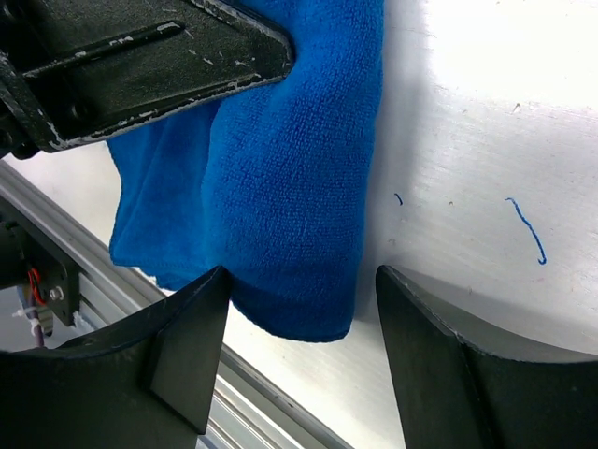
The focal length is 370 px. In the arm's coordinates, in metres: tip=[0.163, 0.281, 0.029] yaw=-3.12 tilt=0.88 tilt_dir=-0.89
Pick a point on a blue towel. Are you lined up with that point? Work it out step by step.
Blue towel: pixel (246, 182)
Where the gripper would land if it went straight down: (303, 274)
Error right in the image ≈ -0.006 m
Error up in the image ≈ 0.038 m
Image right, in the arm's axes = (cos(yaw), sin(yaw)) = (cos(-3.12), sin(-3.12)) = (-1.000, -0.022)
Image up, in the arm's axes = (-sin(yaw), cos(yaw)) = (0.022, -1.000)
Move = error right * image right + error up * image up = -0.006 * (-1.000, -0.022) + 0.038 * (0.022, -1.000) = (0.007, -0.038) m
Goal = tip + move = (0.163, 0.281) + (0.007, -0.038) = (0.170, 0.243) m
Distance to move = sqrt(0.007^2 + (-0.038)^2) = 0.039 m
Lined up (within 0.02 m)? 0.039 >= 0.02, so no
